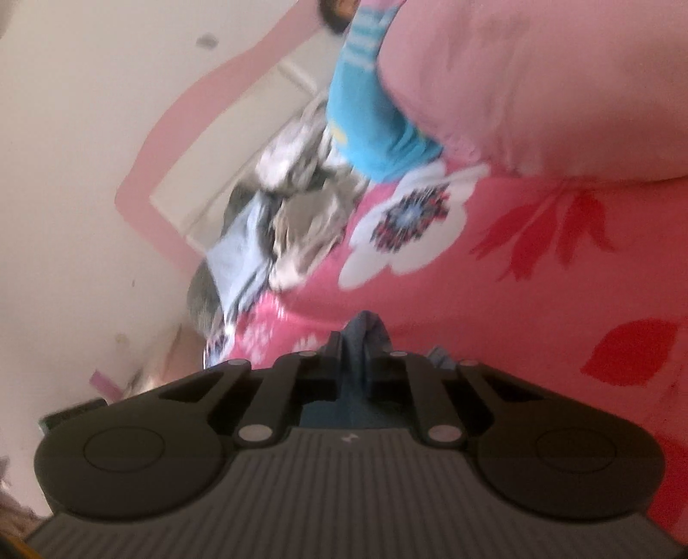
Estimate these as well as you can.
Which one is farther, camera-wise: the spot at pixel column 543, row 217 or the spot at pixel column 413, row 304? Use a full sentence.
Comparing how far the spot at pixel column 543, row 217 and the spot at pixel column 413, row 304 are from the camera, the farther is the spot at pixel column 413, row 304.
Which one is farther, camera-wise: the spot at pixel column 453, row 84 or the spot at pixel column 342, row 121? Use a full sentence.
Comparing how far the spot at pixel column 453, row 84 and the spot at pixel column 342, row 121 are from the camera, the farther is the spot at pixel column 342, row 121.
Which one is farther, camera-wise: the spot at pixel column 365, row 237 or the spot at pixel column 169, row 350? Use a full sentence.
Comparing how far the spot at pixel column 365, row 237 and the spot at pixel column 169, row 350 are from the camera, the farther is the spot at pixel column 169, row 350.
